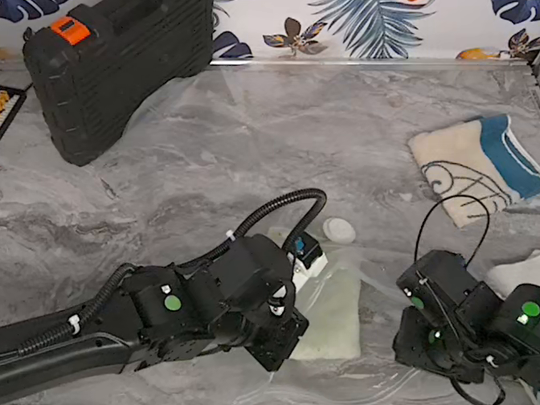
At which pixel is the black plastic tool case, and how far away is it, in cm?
(94, 68), 91.1 cm
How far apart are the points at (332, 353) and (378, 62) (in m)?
0.672
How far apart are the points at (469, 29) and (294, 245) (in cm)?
77.9
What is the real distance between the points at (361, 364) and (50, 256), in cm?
51.0
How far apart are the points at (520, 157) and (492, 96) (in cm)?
17.0
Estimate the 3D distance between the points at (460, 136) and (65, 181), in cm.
70.7
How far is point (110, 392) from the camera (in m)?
0.842
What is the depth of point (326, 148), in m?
1.115
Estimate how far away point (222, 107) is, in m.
1.164
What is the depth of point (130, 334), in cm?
51.4
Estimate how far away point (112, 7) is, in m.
0.933
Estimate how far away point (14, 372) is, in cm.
45.6
